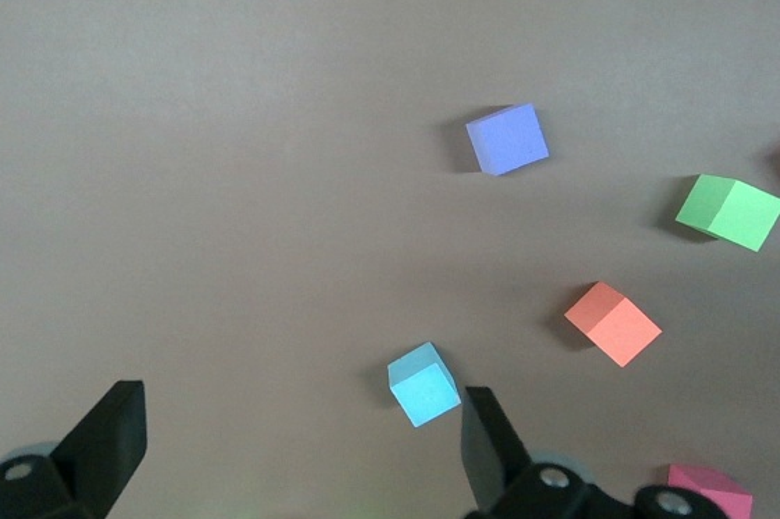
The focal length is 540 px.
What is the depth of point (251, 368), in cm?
68.0
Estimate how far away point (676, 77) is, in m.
0.604
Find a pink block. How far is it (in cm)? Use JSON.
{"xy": [713, 484], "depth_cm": 64.5}
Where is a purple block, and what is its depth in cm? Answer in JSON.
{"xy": [506, 137], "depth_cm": 56.1}
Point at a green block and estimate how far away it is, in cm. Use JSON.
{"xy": [726, 209], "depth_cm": 56.1}
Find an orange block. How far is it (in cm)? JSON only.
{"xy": [605, 315], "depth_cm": 59.4}
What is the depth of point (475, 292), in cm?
65.4
